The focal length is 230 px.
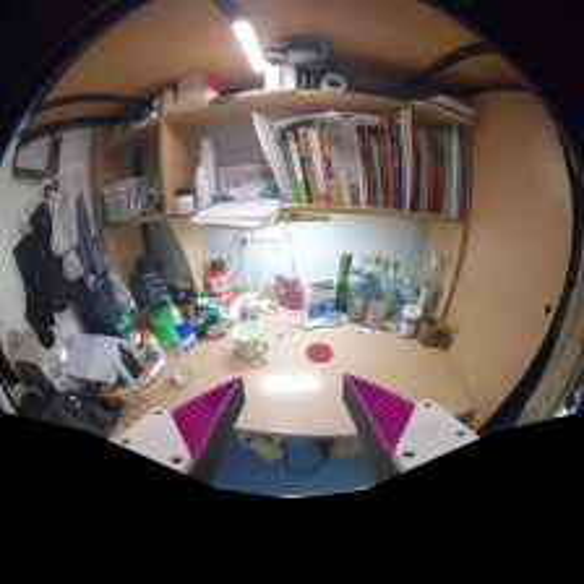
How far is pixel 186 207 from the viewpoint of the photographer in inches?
24.26

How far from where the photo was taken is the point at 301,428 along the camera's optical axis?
511mm

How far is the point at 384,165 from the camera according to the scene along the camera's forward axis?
1.809 feet

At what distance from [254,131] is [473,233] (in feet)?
2.875

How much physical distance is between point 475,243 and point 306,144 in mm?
598

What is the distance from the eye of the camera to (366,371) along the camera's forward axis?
675 millimetres

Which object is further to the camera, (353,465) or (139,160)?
(353,465)

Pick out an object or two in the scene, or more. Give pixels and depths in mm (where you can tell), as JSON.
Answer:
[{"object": "blue floor", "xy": [262, 473], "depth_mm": 936}, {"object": "green bottle", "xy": [345, 282], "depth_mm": 904}, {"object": "white cup", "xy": [251, 337], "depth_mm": 739}, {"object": "wooden side panel", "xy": [512, 262]}, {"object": "light wooden desk", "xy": [293, 392], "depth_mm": 621}, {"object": "green-topped bottle", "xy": [162, 324], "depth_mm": 531}]

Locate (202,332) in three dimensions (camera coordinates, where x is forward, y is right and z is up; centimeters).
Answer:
(81.4, -34.4, -15.8)

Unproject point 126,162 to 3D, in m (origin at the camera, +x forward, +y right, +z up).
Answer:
(0.695, -0.761, 0.587)

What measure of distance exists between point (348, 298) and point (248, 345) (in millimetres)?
419

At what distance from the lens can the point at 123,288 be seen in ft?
2.501

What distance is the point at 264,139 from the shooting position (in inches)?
21.49

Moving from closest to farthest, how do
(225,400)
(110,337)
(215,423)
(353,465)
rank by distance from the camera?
(215,423), (225,400), (110,337), (353,465)

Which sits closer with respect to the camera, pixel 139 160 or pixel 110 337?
pixel 110 337

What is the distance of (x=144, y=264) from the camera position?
80.4 cm

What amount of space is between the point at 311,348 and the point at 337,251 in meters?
0.490

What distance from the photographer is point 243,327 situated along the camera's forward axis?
753mm
